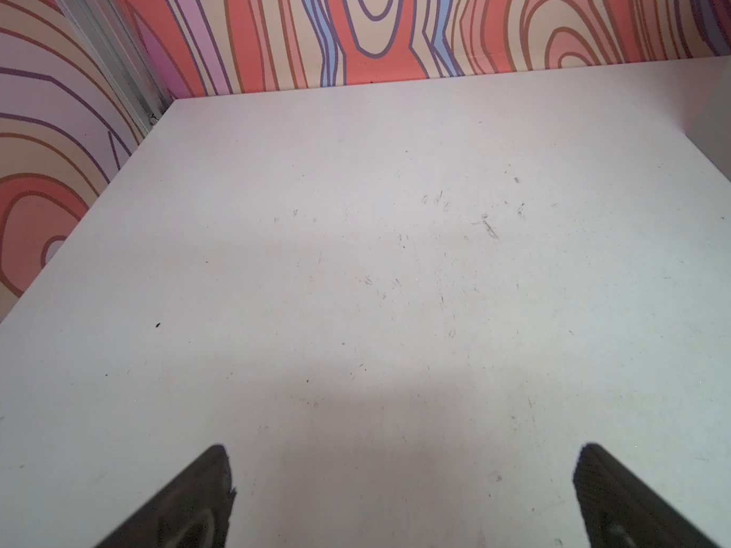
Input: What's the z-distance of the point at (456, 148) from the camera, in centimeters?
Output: 28.4cm
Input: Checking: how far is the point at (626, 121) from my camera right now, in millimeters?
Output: 272mm
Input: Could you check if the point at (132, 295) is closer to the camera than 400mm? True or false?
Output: True
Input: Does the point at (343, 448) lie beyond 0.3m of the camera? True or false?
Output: False
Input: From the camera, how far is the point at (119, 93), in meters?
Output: 0.417m
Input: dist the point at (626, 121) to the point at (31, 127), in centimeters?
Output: 50.5cm
